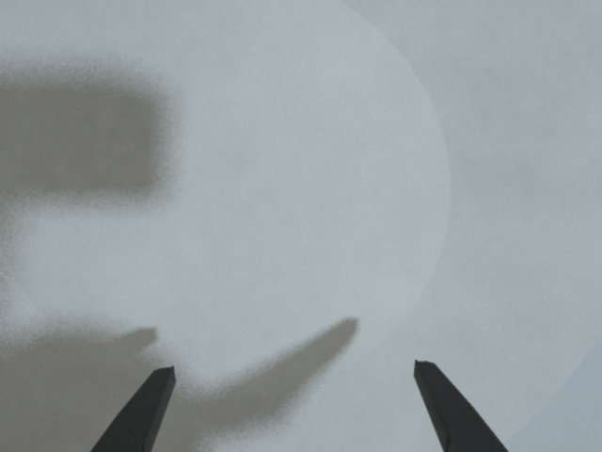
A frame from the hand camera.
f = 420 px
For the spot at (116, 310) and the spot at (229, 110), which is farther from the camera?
The more distant is the spot at (116, 310).
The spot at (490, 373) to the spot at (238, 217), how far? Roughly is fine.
It's about 4 inches.
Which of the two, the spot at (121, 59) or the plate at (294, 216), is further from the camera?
The plate at (294, 216) is more distant.
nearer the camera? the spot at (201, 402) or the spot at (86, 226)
The spot at (86, 226), I think.
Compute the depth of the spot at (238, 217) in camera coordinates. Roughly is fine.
Roughly 5 inches.
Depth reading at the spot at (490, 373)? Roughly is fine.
6 inches.
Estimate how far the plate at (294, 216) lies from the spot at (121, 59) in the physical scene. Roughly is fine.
Close to 3 inches.
